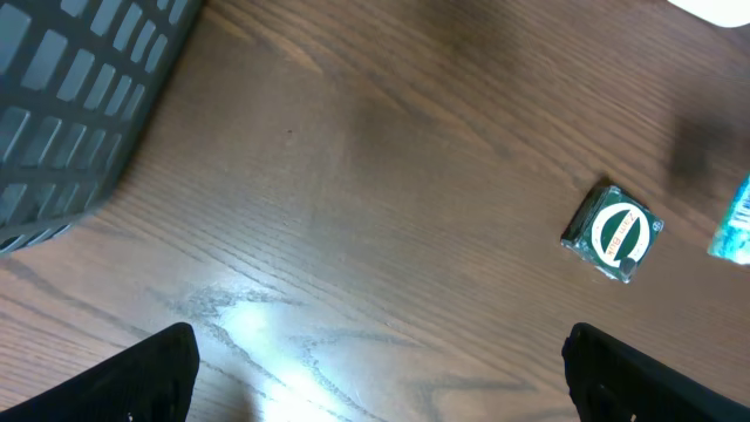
Prompt: How far does the camera sit from the green packet at pixel (612,230)?
Response: Around 32.6 cm

Prompt: In this image, is the green packet at pixel (612,230) narrower than 2.9 cm?
Response: No

